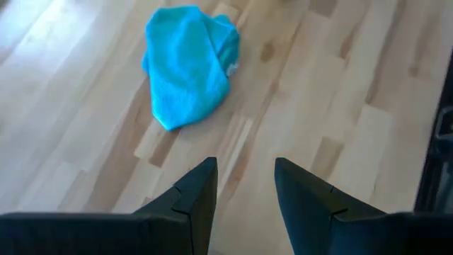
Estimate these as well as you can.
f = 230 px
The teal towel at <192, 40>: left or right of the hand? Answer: I'm going with left.
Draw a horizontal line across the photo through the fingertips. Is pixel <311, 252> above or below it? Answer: Pixel <311, 252> appears below the fingertips in the photo.
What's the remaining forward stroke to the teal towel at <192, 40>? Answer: Approximately 10.3 inches.
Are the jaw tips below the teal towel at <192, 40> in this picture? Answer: Yes.
